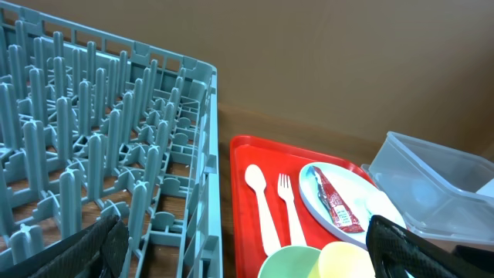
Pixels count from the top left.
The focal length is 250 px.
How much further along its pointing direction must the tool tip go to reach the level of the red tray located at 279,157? The red tray located at 279,157 is 34.6 centimeters ahead.
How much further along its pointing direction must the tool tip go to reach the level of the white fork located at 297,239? The white fork located at 297,239 is 15.6 centimeters ahead.
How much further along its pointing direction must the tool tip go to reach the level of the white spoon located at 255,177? The white spoon located at 255,177 is 25.2 centimeters ahead.
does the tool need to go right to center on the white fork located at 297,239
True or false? true
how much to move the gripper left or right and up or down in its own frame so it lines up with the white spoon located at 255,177 Move the gripper 1.1 centimeters to the right and 15.3 centimeters down.
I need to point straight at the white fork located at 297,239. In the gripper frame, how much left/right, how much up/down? To line the gripper up with the white fork located at 297,239 in its own frame, it should move 6.3 centimeters to the right and 17.8 centimeters down.
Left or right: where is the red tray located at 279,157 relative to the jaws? The red tray located at 279,157? right.
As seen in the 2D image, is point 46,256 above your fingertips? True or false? False.
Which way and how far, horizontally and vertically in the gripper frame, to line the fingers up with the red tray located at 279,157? To line the gripper up with the red tray located at 279,157 in its own frame, it should move 6.0 centimeters to the right and 17.2 centimeters down.
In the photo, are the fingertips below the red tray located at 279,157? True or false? True.
